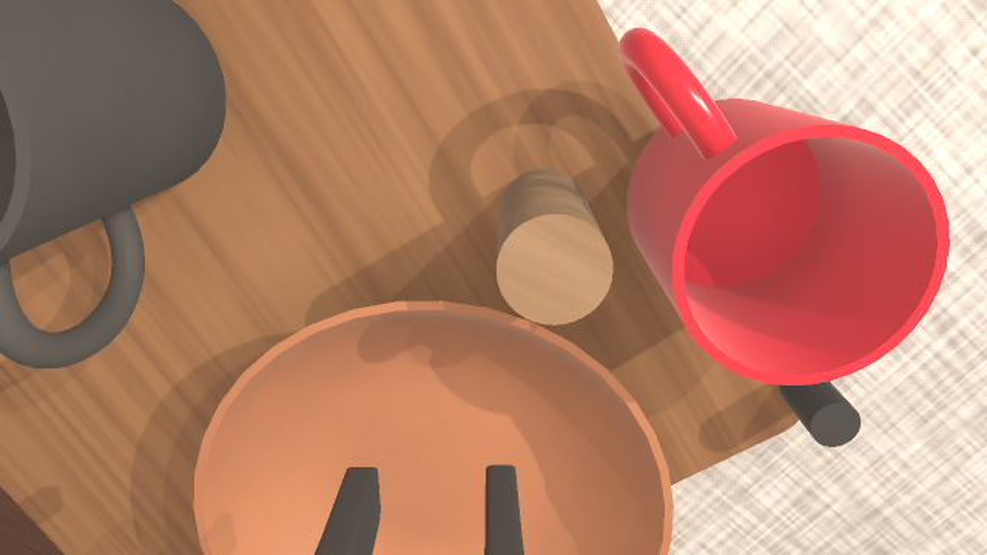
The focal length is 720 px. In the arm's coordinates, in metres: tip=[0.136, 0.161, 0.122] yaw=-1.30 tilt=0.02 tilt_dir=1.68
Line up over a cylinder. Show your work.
Cylinder: pixel (551, 250)
Spot straight below the gripper: (476, 231)
Gap right in the picture ~ 0.023 m
Gap up in the picture ~ 0.012 m, after correcting for the viewing angle (in raw pixels, the point is below the landing spot)
Picture right, in the arm's axes = (cos(yaw), sin(yaw)) = (cos(-1.30), sin(-1.30)) = (0.267, -0.964)
Picture up, in the arm's axes = (-sin(yaw), cos(yaw)) = (0.964, 0.267)
Move = gap right * picture right + gap up * picture up = 0.023 * (0.267, -0.964) + 0.012 * (0.964, 0.267) = (0.018, -0.019) m
New position = tip + move = (0.136, 0.161) + (0.018, -0.019) = (0.154, 0.142) m
Distance to move = sqrt(0.018**2 + (-0.019)**2) = 0.026 m
Lined up before the move (within 0.02 m)? 0.026 >= 0.02, so no
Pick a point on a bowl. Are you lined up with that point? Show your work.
Bowl: pixel (431, 438)
Spot straight below the gripper: (476, 231)
Gap right in the picture ~ -0.020 m
Gap up in the picture ~ -0.083 m
Picture right, in the arm's axes = (cos(yaw), sin(yaw)) = (cos(-1.30), sin(-1.30)) = (0.267, -0.964)
Picture up, in the arm's axes = (-sin(yaw), cos(yaw)) = (0.964, 0.267)
Move = gap right * picture right + gap up * picture up = -0.020 * (0.267, -0.964) + (-0.083) * (0.964, 0.267) = (-0.085, -0.003) m
New position = tip + move = (0.136, 0.161) + (-0.085, -0.003) = (0.051, 0.158) m
Distance to move = sqrt((-0.085)**2 + (-0.003)**2) = 0.085 m
Lined up (within 0.02 m)? 0.085 >= 0.02, so no
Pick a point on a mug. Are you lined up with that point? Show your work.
Mug: pixel (94, 144)
Spot straight below the gripper: (476, 231)
Gap right in the picture ~ -0.085 m
Gap up in the picture ~ 0.044 m
Picture right, in the arm's axes = (cos(yaw), sin(yaw)) = (cos(-1.30), sin(-1.30)) = (0.267, -0.964)
Picture up, in the arm's axes = (-sin(yaw), cos(yaw)) = (0.964, 0.267)
Move = gap right * picture right + gap up * picture up = -0.085 * (0.267, -0.964) + 0.044 * (0.964, 0.267) = (0.020, 0.094) m
New position = tip + move = (0.136, 0.161) + (0.020, 0.094) = (0.156, 0.255) m
Distance to move = sqrt(0.020**2 + 0.094**2) = 0.096 m
Lined up (within 0.02 m)? 0.096 >= 0.02, so no
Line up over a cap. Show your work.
Cap: pixel (822, 412)
Spot straight below the gripper: (476, 231)
Gap right in the picture ~ 0.119 m
Gap up in the picture ~ -0.057 m
Picture right, in the arm's axes = (cos(yaw), sin(yaw)) = (cos(-1.30), sin(-1.30)) = (0.267, -0.964)
Picture up, in the arm's axes = (-sin(yaw), cos(yaw)) = (0.964, 0.267)
Move = gap right * picture right + gap up * picture up = 0.119 * (0.267, -0.964) + (-0.057) * (0.964, 0.267) = (-0.023, -0.130) m
New position = tip + move = (0.136, 0.161) + (-0.023, -0.130) = (0.113, 0.031) m
Distance to move = sqrt((-0.023)**2 + (-0.130)**2) = 0.132 m
Lined up before the move (within 0.02 m)? 0.132 >= 0.02, so no
